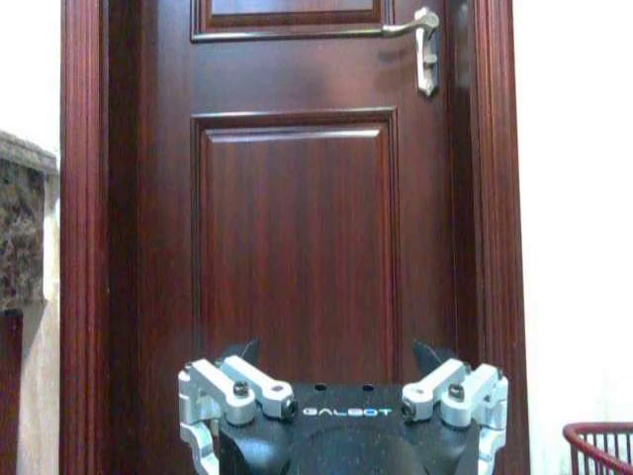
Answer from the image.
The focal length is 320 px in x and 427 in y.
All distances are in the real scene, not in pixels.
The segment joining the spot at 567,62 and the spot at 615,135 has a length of 13.1 centimeters.
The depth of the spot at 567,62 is 58.8 centimeters.
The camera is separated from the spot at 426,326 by 67.2 centimeters.
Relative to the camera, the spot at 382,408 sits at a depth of 12.6 centimeters.
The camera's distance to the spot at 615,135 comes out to 57.9 centimeters.
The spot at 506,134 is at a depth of 57.5 centimeters.
